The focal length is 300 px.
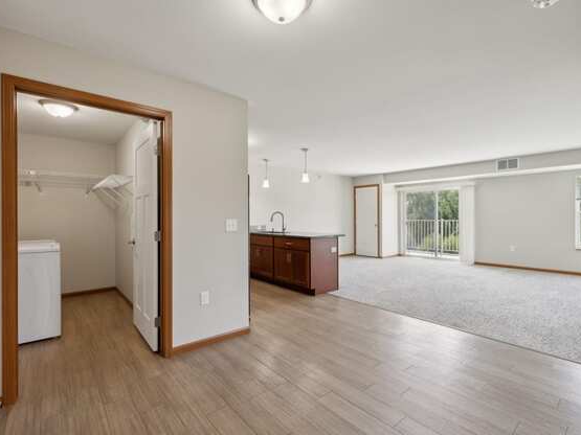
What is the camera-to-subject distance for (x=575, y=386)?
2.07m

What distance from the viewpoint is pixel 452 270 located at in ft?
21.1

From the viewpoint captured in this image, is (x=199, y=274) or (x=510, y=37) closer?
(x=510, y=37)

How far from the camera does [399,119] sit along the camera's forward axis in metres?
3.77

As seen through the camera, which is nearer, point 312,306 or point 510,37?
point 510,37

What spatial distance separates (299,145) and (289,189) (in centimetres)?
239

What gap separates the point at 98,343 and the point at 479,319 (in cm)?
411

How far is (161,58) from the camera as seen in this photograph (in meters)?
2.32

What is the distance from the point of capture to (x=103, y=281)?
481 cm

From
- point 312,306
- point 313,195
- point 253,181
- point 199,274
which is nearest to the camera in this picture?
point 199,274

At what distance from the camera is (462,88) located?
9.28ft

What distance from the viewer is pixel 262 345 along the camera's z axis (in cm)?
280

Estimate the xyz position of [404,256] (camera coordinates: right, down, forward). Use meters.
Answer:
(3.36, 1.15, 8.60)

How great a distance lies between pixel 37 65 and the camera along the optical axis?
2.06 m

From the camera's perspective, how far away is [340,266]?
7.13 m

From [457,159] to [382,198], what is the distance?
2.42 metres

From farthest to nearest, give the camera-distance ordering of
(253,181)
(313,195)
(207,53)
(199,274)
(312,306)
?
(313,195), (253,181), (312,306), (199,274), (207,53)

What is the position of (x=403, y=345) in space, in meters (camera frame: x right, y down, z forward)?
(1.06, 1.20, 2.75)

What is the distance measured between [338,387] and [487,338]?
1.82m

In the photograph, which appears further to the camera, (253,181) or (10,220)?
(253,181)

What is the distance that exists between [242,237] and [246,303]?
27.3 inches

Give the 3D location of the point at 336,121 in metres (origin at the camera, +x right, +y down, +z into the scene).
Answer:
(0.61, -1.27, 3.90)

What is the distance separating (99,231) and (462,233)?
7815 millimetres
